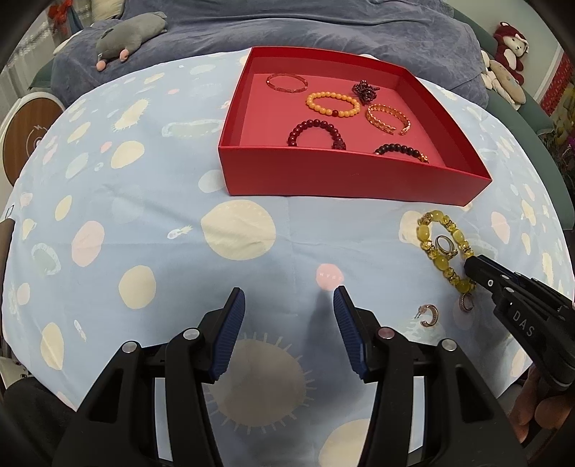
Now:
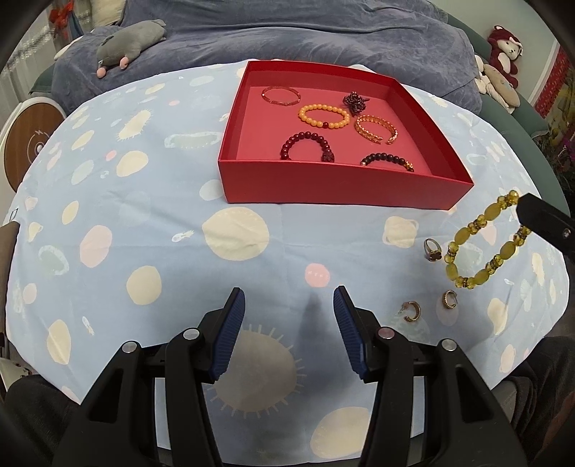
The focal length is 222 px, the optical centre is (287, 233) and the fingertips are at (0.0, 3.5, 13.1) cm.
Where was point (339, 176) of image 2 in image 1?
[351, 166]
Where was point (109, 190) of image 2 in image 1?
[102, 183]
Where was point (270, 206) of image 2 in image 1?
[276, 199]
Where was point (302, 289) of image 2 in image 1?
[311, 292]
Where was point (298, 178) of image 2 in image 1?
[306, 168]
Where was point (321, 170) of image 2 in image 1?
[332, 159]
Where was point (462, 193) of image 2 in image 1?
[479, 188]
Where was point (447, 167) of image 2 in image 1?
[463, 160]
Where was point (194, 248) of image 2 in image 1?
[192, 245]
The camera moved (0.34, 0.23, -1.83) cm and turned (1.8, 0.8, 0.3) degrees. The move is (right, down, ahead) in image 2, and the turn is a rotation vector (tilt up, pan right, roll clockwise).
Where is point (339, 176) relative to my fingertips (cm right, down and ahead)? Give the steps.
Same point in image 1: (351, 166)
Lens distortion: too large to triangulate
Estimated depth ≈ 16.0 cm
Right of the camera ≈ 3.9 cm
Down from the camera ≈ -4.3 cm
Offset = (right, down, depth) - fingertips = (3.9, -4.3, 16.0) - (0.0, 3.5, 13.1) = (3.9, -7.8, 2.9) cm
Between the fingers? no
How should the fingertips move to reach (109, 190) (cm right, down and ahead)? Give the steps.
Same point in image 1: (102, 183)
Lens distortion: too large to triangulate
Estimated depth ≈ 18.6 cm
Right of the camera ≈ -20.1 cm
Down from the camera ≈ -4.8 cm
Offset = (right, down, depth) - fingertips = (-20.1, -4.8, 18.6) - (0.0, 3.5, 13.1) = (-20.1, -8.3, 5.5) cm
Between the fingers? no
